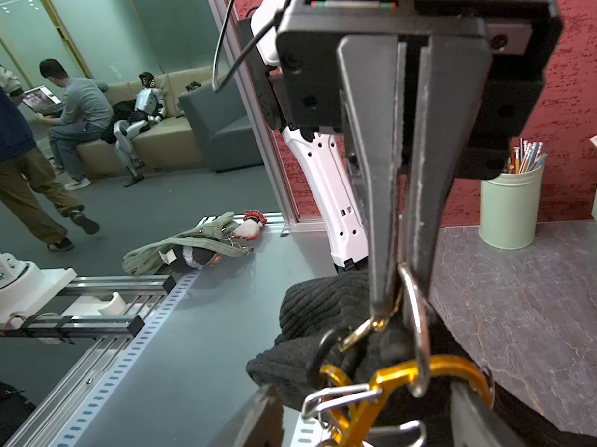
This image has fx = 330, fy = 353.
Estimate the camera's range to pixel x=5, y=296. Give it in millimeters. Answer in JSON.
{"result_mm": 821}

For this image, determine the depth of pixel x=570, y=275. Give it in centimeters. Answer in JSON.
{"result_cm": 49.2}

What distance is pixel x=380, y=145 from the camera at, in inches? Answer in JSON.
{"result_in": 3.6}

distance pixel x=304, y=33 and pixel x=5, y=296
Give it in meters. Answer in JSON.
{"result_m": 0.949}

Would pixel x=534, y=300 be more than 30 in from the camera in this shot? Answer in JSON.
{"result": false}

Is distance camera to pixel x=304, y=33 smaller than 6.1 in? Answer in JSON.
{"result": true}

